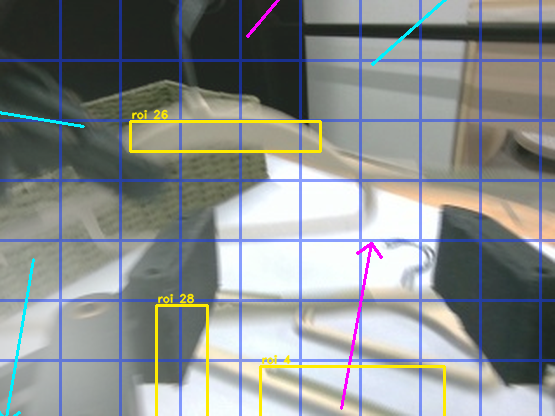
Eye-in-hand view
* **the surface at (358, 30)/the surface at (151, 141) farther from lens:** the surface at (358, 30)
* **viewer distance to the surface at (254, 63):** 149.2 centimeters
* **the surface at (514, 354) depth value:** 7.0 centimeters
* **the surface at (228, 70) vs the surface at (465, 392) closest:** the surface at (465, 392)
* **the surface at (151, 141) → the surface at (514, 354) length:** 16.8 centimeters
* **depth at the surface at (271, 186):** 55.1 centimeters
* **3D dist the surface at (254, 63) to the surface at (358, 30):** 45.0 centimeters
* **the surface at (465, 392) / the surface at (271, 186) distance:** 36.4 centimeters
